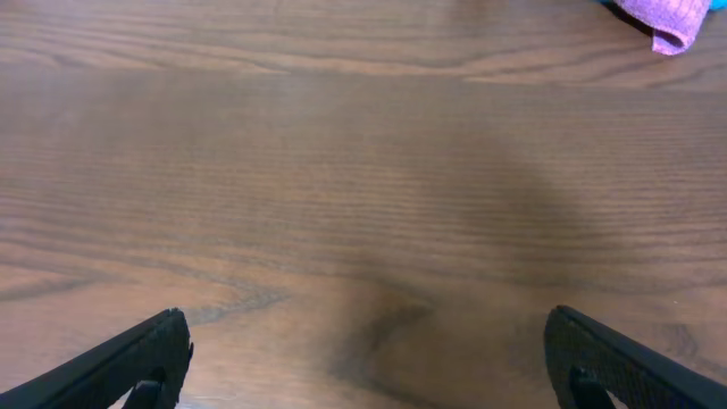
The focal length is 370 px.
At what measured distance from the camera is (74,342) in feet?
0.640

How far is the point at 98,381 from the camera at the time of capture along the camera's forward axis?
0.222 ft

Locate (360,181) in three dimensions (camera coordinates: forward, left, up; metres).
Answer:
(0.244, 0.000, 0.014)

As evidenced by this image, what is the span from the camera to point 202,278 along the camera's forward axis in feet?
0.696

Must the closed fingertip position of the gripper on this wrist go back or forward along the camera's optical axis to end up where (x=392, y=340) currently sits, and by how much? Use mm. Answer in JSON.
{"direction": "forward", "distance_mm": 98}

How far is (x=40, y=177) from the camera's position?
250 millimetres

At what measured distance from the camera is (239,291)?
20.8 cm

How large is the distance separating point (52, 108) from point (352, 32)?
0.247 m

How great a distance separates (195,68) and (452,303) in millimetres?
269

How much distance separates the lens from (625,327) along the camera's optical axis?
194 mm

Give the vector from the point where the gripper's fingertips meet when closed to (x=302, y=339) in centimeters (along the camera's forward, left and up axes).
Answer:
(10.0, 3.0, -3.7)

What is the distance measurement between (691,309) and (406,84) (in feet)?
0.743

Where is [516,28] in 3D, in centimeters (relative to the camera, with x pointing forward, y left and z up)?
(32.0, -13.7, 15.2)

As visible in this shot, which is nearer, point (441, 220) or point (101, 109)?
point (441, 220)

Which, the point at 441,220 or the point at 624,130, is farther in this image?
the point at 624,130

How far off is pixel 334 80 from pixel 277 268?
0.159 meters

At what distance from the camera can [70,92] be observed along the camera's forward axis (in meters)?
0.291

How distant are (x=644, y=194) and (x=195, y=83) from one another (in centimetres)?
33.3

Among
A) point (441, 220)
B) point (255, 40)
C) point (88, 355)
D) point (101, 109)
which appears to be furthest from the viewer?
point (255, 40)

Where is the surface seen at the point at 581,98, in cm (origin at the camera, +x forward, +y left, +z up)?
(27.8, -16.8, 8.0)

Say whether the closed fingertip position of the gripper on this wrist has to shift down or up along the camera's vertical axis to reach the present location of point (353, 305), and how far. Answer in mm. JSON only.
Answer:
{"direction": "down", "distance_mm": 21}

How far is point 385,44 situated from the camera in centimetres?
31.3

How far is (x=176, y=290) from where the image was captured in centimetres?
20.9

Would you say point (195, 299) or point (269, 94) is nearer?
point (195, 299)

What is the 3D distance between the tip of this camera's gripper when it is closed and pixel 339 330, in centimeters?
10.7

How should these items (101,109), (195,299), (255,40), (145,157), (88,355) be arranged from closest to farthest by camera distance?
1. (88,355)
2. (195,299)
3. (145,157)
4. (101,109)
5. (255,40)

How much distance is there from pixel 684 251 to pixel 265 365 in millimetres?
247
